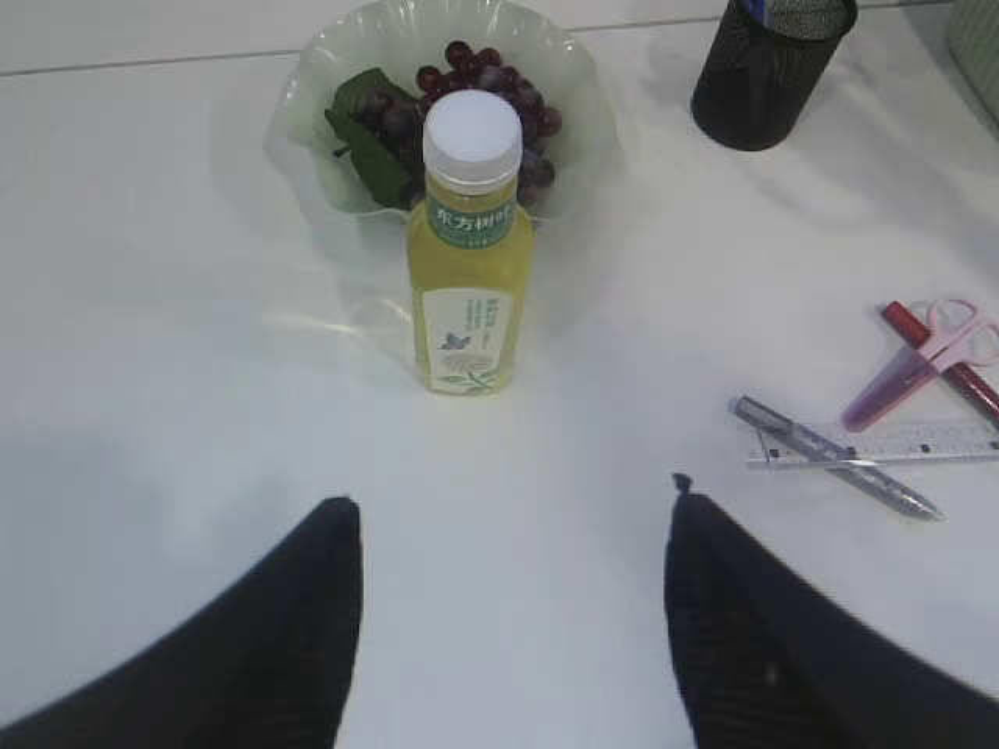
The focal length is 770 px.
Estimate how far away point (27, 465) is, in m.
0.44
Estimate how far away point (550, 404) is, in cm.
47.6
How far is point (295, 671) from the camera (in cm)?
8.7
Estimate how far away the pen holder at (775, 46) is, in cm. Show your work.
Actual span: about 7.5 cm
Edges: (718, 31), (812, 87)
Apparent span = sqrt((812 - 718)^2 + (87 - 31)^2) = 109 px
Depth = focal length * actual span / apparent span = 770 * 7.5 / 109 = 53.0 cm
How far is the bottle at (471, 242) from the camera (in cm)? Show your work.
Actual span: about 5.9 cm
Edges: (408, 242), (533, 242)
Apparent span = 533 - 408 = 125 px
Depth = focal length * actual span / apparent span = 770 * 5.9 / 125 = 36.3 cm
